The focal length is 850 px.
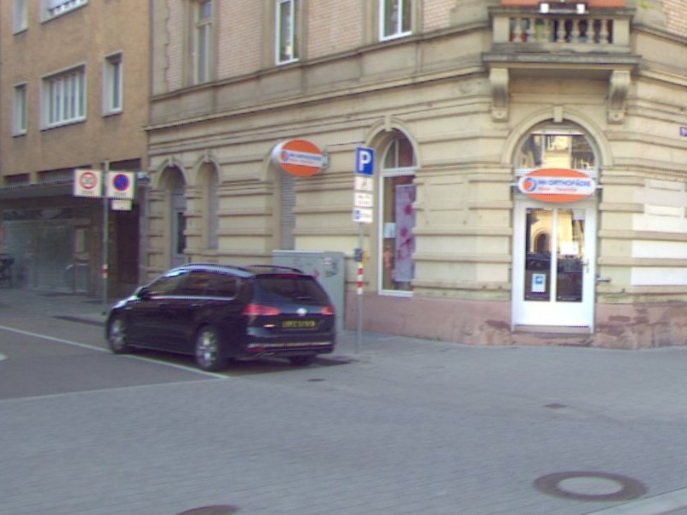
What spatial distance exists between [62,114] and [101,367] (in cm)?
1760

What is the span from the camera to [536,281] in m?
14.3

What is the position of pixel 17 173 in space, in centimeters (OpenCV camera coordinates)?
(-1062, -269, 3093)

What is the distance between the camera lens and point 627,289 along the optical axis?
13559 millimetres

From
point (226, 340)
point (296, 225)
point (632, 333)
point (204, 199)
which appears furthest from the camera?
point (204, 199)

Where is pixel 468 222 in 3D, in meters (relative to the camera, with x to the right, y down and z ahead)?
(2.13, -0.57, 14.29)

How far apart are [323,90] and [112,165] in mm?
10148

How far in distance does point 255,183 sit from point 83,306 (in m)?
6.55

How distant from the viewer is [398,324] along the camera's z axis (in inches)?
608

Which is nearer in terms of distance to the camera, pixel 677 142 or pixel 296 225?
pixel 677 142

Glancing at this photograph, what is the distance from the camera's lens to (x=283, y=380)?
1091cm

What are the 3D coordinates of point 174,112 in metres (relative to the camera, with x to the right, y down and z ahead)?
(-4.06, -3.46, 22.28)

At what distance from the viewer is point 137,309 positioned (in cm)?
1361

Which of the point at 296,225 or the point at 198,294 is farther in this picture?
the point at 296,225

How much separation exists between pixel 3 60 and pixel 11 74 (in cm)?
88

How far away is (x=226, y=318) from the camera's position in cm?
1187

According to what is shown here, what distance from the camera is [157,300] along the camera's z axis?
44.0 ft

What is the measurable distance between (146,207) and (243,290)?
1222cm

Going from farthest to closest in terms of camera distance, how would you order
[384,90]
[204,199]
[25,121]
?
1. [25,121]
2. [204,199]
3. [384,90]

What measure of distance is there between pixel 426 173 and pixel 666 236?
4368mm

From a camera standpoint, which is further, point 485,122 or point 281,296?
point 485,122

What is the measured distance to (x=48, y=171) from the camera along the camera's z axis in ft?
94.6

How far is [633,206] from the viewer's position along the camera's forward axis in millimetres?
13502
